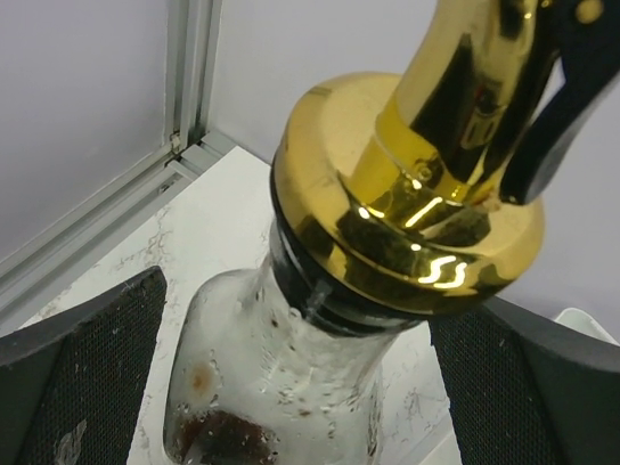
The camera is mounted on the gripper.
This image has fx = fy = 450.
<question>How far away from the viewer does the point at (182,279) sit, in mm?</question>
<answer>327mm</answer>
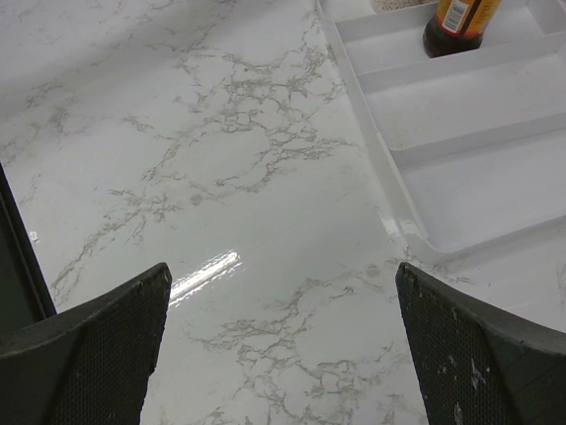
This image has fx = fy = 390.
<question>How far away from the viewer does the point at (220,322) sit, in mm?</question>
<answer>359mm</answer>
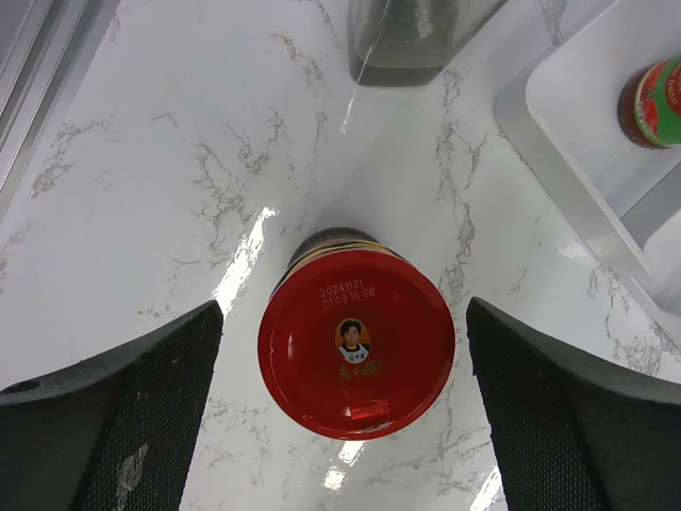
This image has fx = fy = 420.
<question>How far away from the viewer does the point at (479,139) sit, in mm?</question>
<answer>265mm</answer>
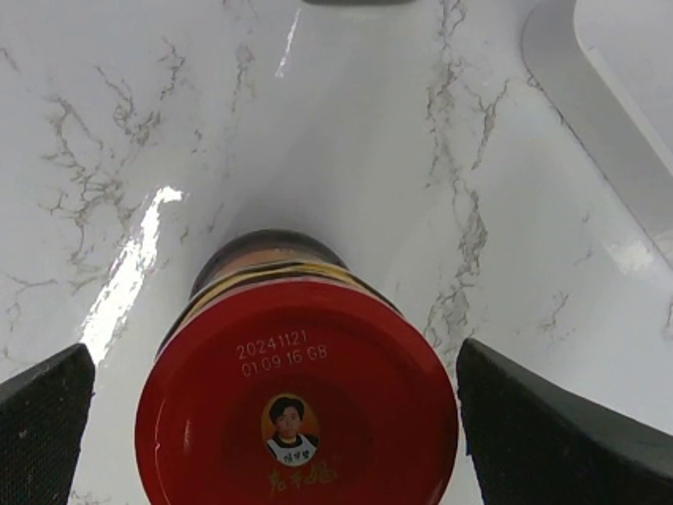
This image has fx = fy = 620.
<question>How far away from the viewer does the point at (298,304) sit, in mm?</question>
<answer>119mm</answer>
